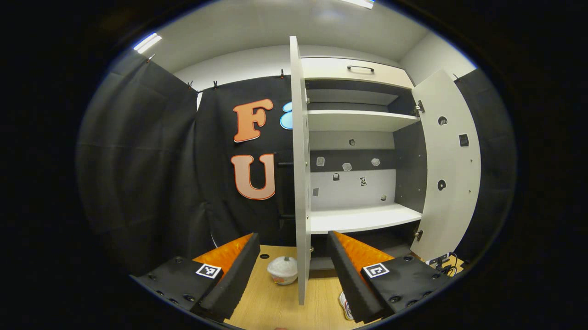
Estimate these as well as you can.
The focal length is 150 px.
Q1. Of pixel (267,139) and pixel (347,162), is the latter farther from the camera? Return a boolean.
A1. false

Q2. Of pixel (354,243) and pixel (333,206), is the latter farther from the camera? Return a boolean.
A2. true

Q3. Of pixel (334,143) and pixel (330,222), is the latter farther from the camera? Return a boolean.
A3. false

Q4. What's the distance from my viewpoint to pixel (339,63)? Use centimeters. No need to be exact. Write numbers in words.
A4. forty-five centimetres

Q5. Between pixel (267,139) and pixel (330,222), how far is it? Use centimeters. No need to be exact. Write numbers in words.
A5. sixty-eight centimetres

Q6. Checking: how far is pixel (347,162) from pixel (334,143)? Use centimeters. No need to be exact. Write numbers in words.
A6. twelve centimetres

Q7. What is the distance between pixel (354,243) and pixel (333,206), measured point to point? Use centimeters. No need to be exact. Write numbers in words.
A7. fifty-nine centimetres

